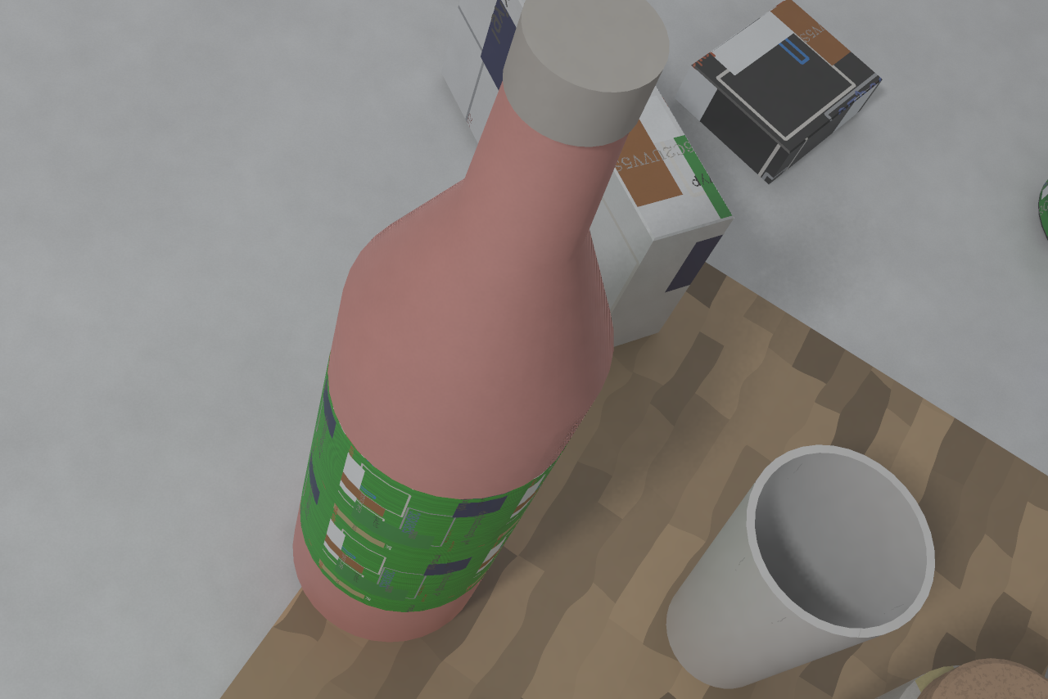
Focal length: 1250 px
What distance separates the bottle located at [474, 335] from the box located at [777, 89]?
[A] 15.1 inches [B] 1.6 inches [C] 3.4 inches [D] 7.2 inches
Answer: A
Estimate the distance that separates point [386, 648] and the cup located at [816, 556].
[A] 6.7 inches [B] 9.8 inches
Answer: A
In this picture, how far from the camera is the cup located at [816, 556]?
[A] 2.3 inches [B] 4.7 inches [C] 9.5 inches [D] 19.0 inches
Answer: D
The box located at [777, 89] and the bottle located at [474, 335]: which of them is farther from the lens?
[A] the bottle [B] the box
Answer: B
